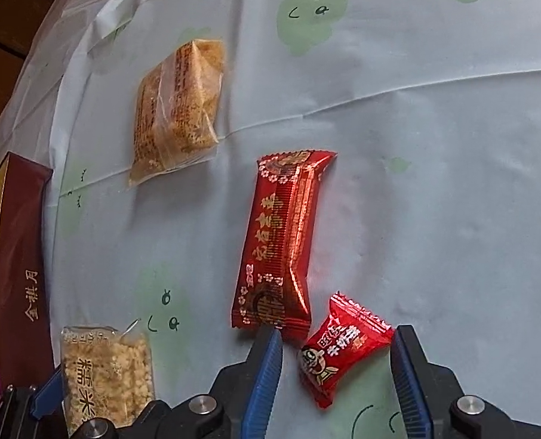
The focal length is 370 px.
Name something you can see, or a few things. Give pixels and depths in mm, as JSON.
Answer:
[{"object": "small red candy", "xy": [344, 352], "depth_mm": 124}, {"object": "long red bar", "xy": [284, 238], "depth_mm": 143}, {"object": "orange pack", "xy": [180, 107], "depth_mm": 188}]

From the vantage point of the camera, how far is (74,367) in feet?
0.624

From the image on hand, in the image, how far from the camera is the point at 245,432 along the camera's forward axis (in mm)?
71

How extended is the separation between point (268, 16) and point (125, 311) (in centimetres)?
19.8

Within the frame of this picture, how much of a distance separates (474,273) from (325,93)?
0.106 m

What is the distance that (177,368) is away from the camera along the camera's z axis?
0.581ft

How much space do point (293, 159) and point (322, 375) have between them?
89 millimetres

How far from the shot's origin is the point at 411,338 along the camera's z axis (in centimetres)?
10.0

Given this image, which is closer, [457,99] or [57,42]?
[457,99]

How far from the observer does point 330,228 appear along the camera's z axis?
150 millimetres

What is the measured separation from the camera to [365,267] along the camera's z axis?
138 millimetres

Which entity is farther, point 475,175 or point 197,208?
point 197,208

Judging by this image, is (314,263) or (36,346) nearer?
(314,263)

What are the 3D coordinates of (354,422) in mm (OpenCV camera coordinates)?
(30, 79, 124)

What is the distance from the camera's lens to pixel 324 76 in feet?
0.560

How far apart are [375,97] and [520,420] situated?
146mm

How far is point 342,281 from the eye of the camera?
0.142 metres

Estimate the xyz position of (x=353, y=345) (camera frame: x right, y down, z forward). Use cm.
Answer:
(2.9, 4.5, 12.4)
